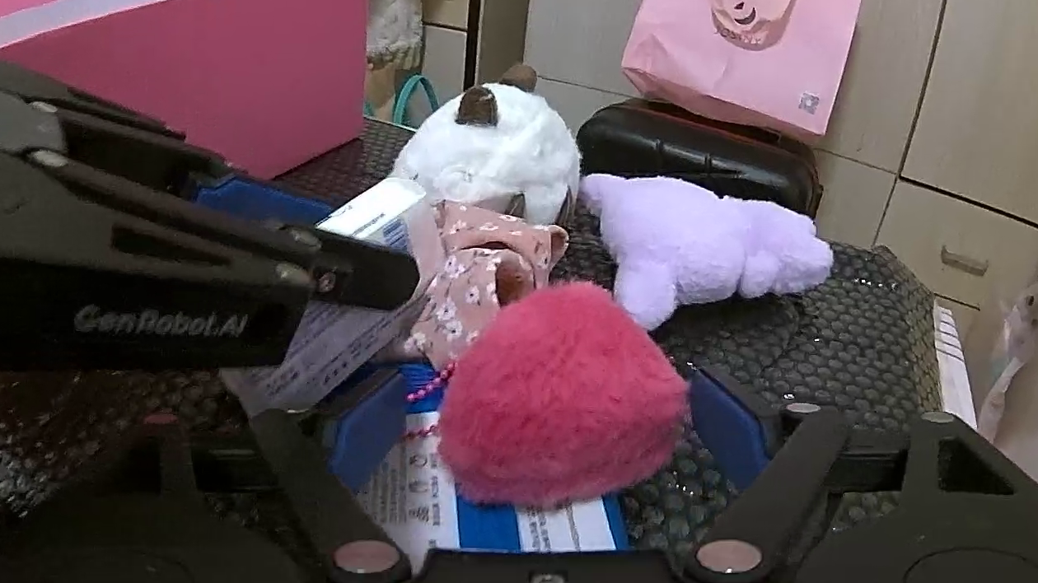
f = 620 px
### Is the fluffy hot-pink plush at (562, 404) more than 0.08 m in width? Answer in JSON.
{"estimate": false}

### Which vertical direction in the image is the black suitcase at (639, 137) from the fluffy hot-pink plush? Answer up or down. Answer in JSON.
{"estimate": "up"}

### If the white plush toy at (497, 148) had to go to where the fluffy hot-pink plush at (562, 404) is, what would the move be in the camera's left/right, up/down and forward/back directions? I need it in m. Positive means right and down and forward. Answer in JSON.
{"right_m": 0.022, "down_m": 0.069, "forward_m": -0.122}

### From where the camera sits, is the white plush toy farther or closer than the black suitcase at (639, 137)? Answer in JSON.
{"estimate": "closer"}

